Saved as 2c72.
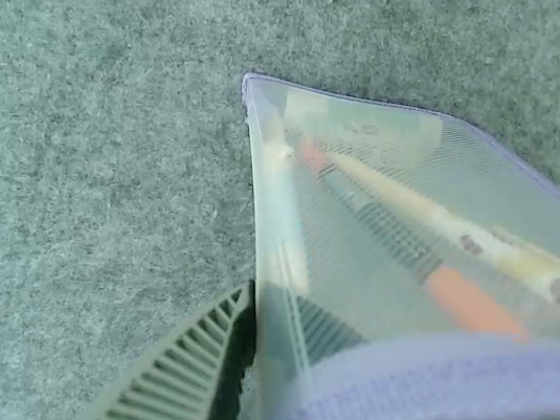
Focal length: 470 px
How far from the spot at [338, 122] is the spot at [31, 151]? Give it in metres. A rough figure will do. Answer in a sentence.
The distance separating the spot at [31, 151] and the spot at [338, 122] is roughly 0.14 m.
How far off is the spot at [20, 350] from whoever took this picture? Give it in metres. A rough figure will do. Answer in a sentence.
The range from the camera to the spot at [20, 350] is 0.23 m.
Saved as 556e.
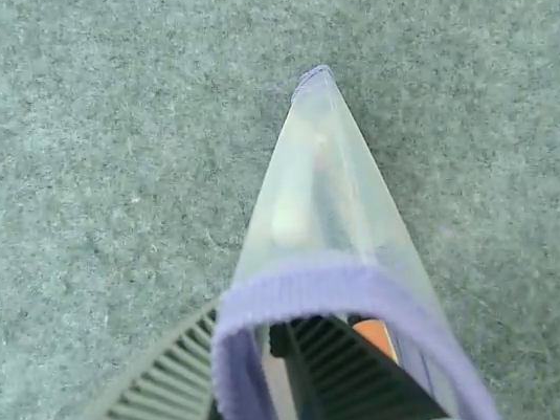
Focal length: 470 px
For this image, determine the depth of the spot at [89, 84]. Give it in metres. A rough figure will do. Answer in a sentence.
From the viewpoint of this photo, the spot at [89, 84] is 0.24 m away.
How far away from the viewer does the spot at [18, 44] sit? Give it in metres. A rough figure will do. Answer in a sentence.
The spot at [18, 44] has a depth from the camera of 0.23 m.
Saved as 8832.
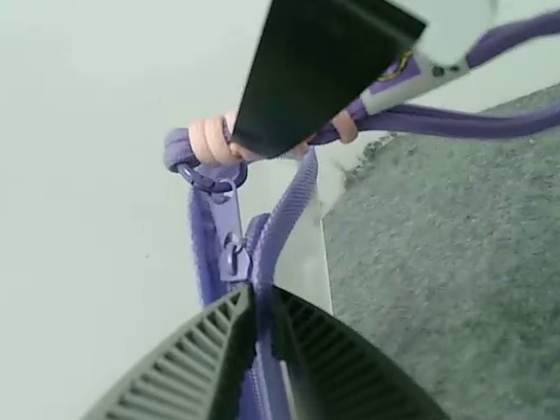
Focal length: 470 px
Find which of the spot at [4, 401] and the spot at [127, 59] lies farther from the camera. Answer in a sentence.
Between the spot at [127, 59] and the spot at [4, 401], the one that lies farther from the camera is the spot at [127, 59].
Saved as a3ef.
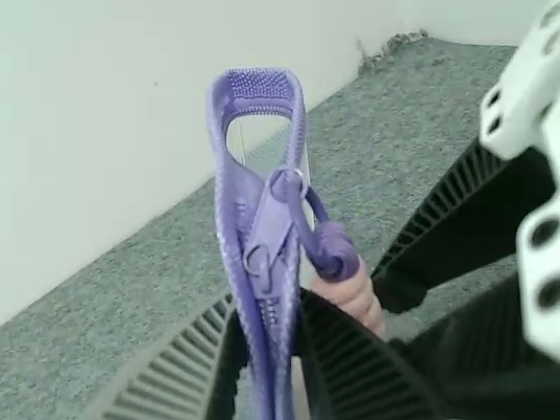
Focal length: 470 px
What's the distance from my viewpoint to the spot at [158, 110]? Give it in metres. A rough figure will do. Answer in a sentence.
Relative to the camera, the spot at [158, 110] sits at a depth of 0.50 m.
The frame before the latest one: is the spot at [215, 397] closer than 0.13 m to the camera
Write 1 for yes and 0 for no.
1
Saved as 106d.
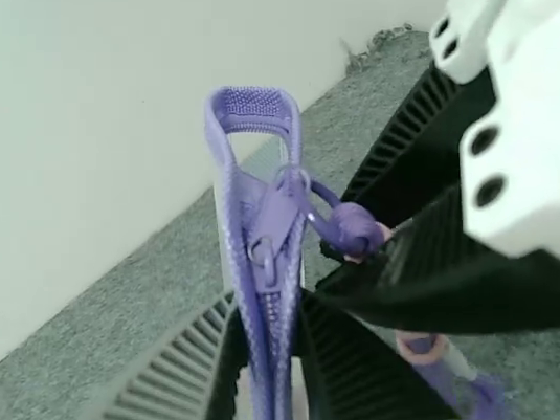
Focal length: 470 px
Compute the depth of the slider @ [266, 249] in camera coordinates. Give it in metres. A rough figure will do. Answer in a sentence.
From the viewpoint of this photo, the slider @ [266, 249] is 0.12 m away.
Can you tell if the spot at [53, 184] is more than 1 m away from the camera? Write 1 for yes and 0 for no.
0
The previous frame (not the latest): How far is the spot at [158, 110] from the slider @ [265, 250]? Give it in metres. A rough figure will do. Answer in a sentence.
The Euclidean distance from the spot at [158, 110] to the slider @ [265, 250] measures 0.42 m.
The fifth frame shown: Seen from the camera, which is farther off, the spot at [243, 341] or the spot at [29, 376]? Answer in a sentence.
Between the spot at [243, 341] and the spot at [29, 376], the greater distance from the camera belongs to the spot at [29, 376].
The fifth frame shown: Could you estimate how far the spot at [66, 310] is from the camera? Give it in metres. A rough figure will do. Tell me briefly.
The camera depth at the spot at [66, 310] is 0.34 m.
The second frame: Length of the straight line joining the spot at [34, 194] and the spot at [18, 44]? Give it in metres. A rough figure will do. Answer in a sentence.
A string stretched from the spot at [34, 194] to the spot at [18, 44] would measure 0.07 m.
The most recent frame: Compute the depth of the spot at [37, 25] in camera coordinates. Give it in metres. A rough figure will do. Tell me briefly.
The spot at [37, 25] sits 0.39 m from the camera.
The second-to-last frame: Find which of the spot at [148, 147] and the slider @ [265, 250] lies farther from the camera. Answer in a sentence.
Of the spot at [148, 147] and the slider @ [265, 250], the one with the larger depth is the spot at [148, 147].
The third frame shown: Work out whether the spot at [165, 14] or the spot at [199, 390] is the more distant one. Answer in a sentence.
Measured from the camera, the farther of the spot at [165, 14] and the spot at [199, 390] is the spot at [165, 14].
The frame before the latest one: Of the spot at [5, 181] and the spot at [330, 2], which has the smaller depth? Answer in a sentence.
Looking at the spot at [5, 181] and the spot at [330, 2], the camera sits closer to the spot at [5, 181].
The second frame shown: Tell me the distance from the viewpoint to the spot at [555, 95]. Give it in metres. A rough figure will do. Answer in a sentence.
The estimated depth of the spot at [555, 95] from the camera is 0.27 m.
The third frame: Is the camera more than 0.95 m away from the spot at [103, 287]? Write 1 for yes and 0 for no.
0
